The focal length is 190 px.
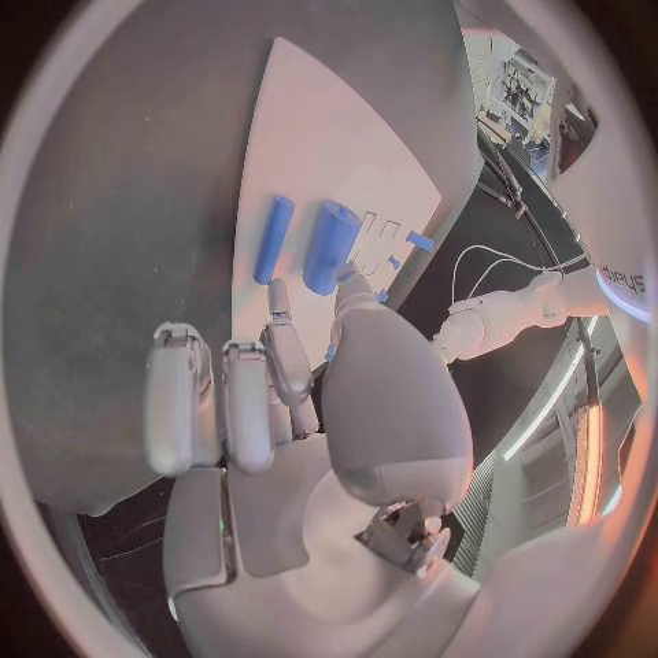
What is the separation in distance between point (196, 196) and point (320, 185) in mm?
83

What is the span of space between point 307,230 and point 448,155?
29.0cm

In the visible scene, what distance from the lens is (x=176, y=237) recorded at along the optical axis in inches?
3.05

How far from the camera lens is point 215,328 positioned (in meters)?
0.143

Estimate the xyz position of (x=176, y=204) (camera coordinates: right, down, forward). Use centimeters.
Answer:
(-7.3, -5.0, 6.7)

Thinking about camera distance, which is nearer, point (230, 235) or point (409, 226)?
point (230, 235)

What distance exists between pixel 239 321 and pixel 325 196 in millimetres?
111

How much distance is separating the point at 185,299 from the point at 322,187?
0.382ft

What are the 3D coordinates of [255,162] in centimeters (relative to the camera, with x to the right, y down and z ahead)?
(-3.6, -7.2, 8.1)

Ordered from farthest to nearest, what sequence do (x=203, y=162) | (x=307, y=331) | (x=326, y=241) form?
(x=307, y=331)
(x=326, y=241)
(x=203, y=162)

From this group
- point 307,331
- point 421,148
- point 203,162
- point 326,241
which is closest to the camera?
point 203,162

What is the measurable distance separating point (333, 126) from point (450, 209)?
50.5cm

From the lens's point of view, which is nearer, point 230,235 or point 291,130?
point 291,130

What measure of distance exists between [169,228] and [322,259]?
4.22 inches

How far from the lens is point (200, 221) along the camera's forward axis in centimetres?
8.3

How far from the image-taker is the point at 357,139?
109 millimetres

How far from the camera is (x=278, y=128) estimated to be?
75 mm

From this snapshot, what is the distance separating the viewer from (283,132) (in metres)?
0.078

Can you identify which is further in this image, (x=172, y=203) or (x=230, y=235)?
(x=230, y=235)

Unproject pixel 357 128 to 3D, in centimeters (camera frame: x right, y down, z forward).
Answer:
(2.5, -11.6, 10.3)

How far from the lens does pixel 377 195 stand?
17.0 cm

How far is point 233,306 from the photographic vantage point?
13.8 centimetres

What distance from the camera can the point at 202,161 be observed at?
0.064 meters
